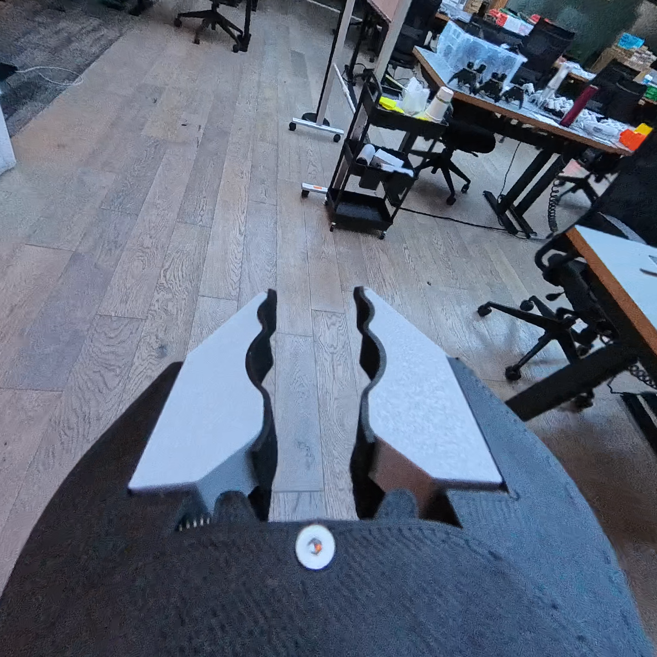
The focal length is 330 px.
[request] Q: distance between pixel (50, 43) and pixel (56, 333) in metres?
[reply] 2.57
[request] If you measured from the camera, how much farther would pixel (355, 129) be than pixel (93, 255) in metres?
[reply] 0.37
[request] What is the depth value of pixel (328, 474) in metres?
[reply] 1.10
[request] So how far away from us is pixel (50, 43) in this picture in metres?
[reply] 2.23
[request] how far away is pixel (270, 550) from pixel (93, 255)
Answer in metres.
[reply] 1.61
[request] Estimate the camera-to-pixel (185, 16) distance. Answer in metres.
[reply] 3.11
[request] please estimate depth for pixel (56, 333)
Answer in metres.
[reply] 1.08
